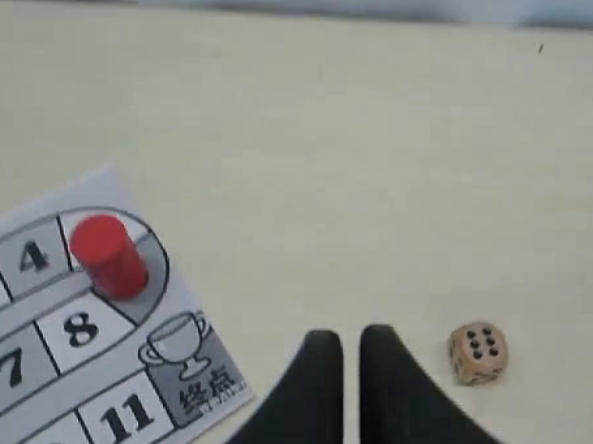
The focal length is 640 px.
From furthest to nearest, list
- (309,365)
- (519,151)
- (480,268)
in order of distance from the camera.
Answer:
(519,151) → (480,268) → (309,365)

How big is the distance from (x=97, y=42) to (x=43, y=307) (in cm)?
23.2

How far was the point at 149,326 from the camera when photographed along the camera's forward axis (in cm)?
43.0

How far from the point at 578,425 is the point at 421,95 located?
266mm

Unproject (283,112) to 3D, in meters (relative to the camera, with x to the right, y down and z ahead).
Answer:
(-0.010, -0.086, 0.506)

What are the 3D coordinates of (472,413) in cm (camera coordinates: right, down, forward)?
(10.9, 11.8, 39.3)

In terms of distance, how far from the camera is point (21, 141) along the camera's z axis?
0.500 m

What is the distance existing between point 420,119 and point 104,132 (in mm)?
244

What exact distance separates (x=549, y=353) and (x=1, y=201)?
39.4 centimetres

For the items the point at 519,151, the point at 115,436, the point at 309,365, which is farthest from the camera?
the point at 519,151

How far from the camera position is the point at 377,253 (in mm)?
448

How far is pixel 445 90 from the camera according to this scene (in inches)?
20.13

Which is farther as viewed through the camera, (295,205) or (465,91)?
(465,91)

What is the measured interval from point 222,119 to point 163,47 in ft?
0.294

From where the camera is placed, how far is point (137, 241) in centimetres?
45.9

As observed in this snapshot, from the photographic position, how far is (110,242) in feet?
1.299

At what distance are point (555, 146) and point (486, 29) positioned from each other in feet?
0.411

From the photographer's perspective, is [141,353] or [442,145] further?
[442,145]

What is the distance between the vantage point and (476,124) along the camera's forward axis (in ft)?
1.625

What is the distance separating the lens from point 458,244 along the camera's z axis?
1.471 feet

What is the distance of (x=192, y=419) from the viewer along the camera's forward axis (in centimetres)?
39.9

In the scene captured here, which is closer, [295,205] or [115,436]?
[115,436]

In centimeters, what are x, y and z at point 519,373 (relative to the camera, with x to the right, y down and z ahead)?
(14.2, 9.6, 40.4)
